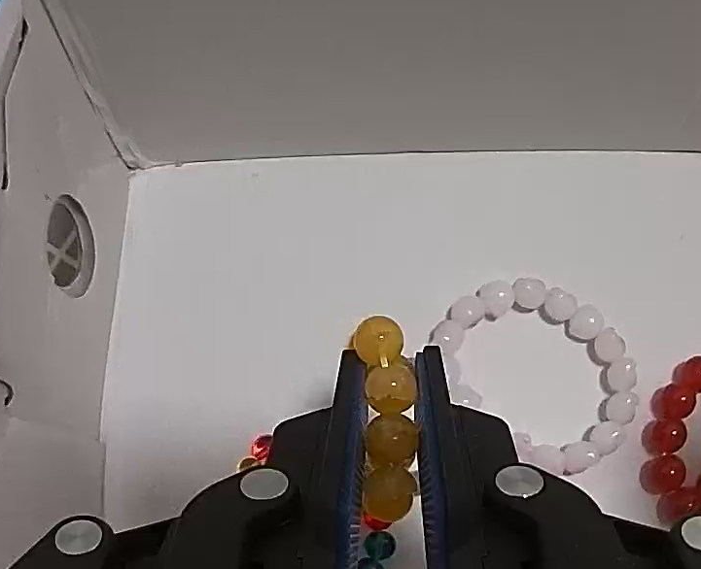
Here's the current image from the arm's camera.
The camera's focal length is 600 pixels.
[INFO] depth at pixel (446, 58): 7 inches
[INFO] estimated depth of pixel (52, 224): 7 inches
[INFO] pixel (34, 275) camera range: 6 inches
